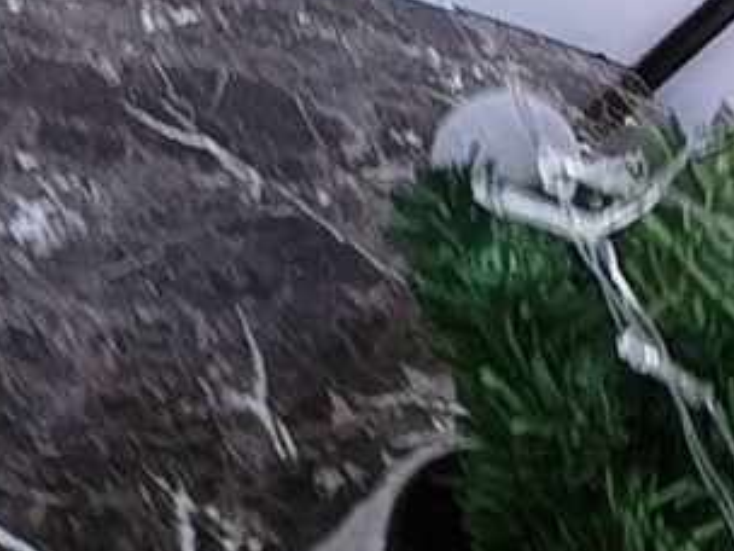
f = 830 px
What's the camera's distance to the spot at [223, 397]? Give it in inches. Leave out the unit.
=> 12.8
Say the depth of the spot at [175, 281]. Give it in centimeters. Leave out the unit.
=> 34.6
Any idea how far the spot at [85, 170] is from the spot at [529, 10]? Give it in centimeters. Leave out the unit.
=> 55.1
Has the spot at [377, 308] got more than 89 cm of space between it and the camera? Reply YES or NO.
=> NO
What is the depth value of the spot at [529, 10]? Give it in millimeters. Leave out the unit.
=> 776
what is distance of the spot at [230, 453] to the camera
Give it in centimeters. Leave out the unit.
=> 31.0
